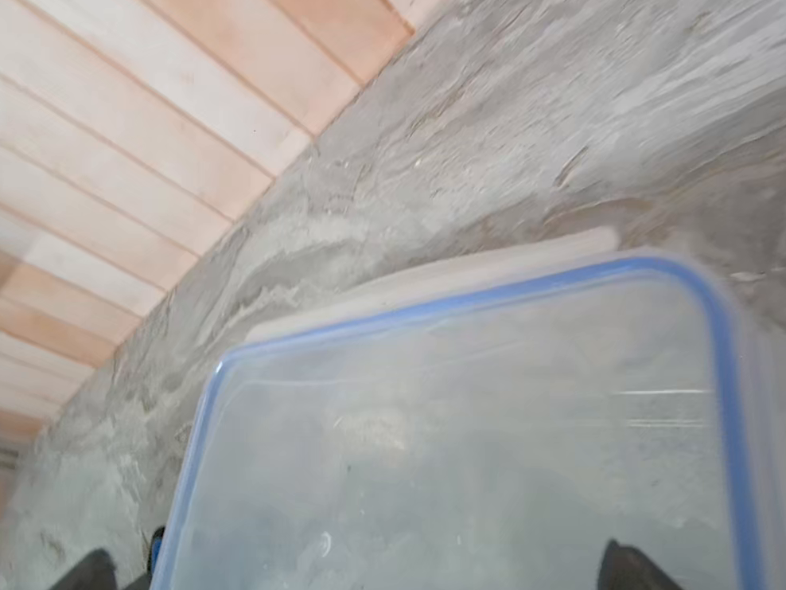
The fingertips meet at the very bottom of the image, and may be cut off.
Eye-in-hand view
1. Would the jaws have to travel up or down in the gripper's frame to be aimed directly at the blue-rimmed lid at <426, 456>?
down
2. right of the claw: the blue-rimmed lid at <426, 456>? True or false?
True.
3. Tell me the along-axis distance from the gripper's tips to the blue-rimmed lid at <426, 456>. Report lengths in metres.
0.147
